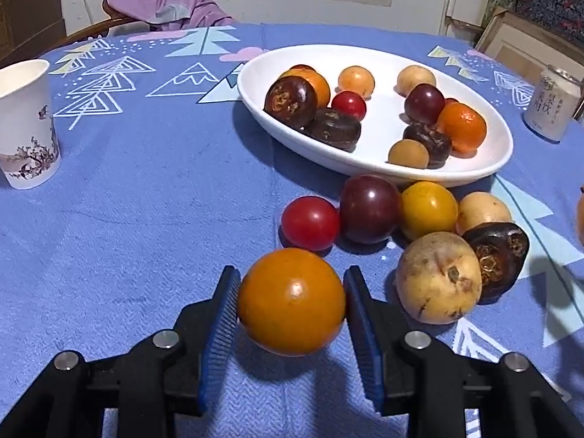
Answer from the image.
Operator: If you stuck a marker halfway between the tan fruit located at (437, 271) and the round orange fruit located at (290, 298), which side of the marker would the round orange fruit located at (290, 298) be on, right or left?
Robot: left
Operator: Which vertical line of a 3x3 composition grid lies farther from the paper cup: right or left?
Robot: right
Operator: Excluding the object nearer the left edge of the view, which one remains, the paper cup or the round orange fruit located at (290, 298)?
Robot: the round orange fruit
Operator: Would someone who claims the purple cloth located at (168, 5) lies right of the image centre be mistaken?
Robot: yes
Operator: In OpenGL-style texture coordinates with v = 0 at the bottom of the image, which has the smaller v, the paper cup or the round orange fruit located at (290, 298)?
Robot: the round orange fruit
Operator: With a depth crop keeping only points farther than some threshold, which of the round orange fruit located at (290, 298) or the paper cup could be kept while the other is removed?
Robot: the paper cup
